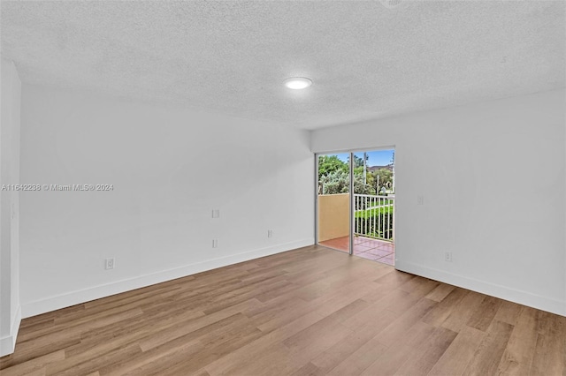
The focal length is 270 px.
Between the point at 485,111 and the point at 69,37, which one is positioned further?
the point at 485,111

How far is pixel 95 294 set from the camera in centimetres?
317

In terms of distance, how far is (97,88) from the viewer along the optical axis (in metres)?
2.96

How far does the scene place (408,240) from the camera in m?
4.08

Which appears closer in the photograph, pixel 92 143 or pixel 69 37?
pixel 69 37

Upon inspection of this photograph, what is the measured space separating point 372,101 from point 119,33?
2700 millimetres

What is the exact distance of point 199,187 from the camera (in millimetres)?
4047

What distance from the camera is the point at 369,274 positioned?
395cm

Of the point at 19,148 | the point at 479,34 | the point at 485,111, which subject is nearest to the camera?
the point at 479,34

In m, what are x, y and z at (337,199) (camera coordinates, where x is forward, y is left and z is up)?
(6.02, -1.21, -0.27)

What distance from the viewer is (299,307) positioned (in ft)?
9.68

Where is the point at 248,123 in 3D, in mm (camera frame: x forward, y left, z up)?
(4574, 591, 1101)

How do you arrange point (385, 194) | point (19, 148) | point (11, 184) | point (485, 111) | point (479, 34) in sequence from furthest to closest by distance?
point (385, 194) → point (485, 111) → point (19, 148) → point (11, 184) → point (479, 34)

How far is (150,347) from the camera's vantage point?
227 centimetres

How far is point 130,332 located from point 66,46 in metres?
2.45

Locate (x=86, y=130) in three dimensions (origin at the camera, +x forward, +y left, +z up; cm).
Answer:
(313, 228, 67)

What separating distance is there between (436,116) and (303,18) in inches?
115

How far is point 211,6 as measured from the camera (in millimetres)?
1541

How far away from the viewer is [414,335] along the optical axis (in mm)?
2412

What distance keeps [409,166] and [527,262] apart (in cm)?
178

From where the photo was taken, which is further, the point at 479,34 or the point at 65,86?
the point at 65,86

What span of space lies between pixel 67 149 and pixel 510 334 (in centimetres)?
483

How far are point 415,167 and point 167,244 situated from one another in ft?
12.2
